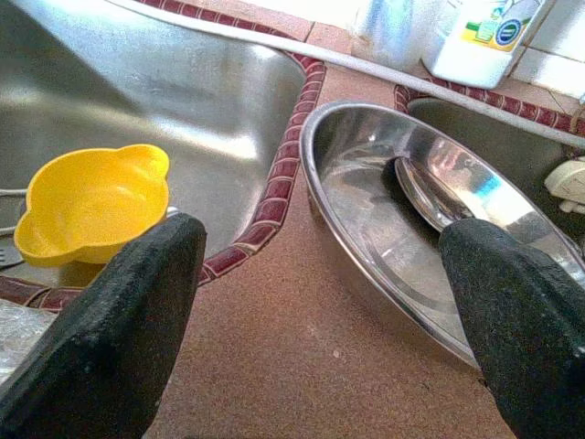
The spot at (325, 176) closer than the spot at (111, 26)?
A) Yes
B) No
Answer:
A
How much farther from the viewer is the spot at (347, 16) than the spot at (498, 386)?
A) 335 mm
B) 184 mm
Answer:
A
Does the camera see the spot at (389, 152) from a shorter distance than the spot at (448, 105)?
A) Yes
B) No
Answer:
A
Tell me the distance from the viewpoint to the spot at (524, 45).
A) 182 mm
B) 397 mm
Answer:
B
